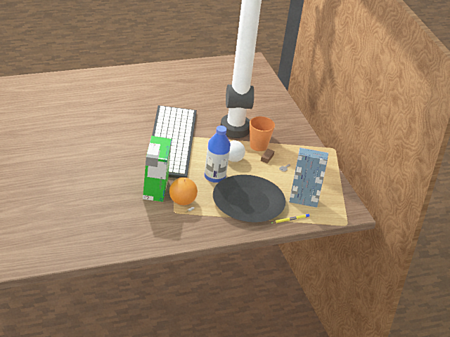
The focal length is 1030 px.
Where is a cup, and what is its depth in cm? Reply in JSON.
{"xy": [260, 133], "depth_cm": 325.7}
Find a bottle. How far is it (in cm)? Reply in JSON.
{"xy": [217, 156], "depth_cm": 310.2}
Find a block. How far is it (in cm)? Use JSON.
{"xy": [267, 156], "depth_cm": 327.2}
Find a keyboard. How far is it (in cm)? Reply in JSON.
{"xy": [181, 135], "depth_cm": 330.8}
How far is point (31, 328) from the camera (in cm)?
376.2
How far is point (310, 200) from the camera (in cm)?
311.3
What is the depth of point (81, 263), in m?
2.827
